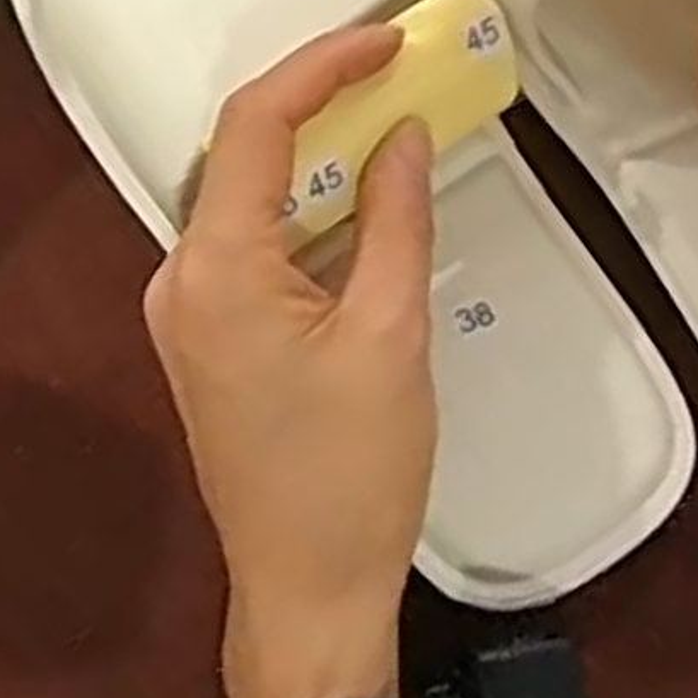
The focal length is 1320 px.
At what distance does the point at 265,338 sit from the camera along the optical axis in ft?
0.967

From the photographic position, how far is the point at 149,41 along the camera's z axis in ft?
1.223

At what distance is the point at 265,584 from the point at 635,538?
4.19 inches

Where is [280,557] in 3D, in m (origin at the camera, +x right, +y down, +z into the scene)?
(-0.015, 0.046, 0.300)

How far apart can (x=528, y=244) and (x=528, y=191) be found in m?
0.016

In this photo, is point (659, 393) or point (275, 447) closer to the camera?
point (275, 447)

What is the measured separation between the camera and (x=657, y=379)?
0.361m

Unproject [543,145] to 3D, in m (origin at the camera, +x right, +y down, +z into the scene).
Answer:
(0.057, -0.060, 0.386)

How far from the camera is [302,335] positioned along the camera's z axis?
297 millimetres

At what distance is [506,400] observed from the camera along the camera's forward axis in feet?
1.183

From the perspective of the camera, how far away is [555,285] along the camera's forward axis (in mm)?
368

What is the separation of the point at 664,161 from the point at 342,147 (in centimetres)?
10.9

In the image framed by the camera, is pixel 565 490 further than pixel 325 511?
Yes

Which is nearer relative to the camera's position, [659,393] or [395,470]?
[395,470]

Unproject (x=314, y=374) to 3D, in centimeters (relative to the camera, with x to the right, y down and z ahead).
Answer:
(-0.8, 0.6, 29.7)

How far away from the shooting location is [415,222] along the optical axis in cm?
31.7

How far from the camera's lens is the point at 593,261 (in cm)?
37.1

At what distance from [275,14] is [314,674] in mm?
167

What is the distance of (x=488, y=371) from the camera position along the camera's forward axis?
36.2 cm

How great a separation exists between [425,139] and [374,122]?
0.044ft
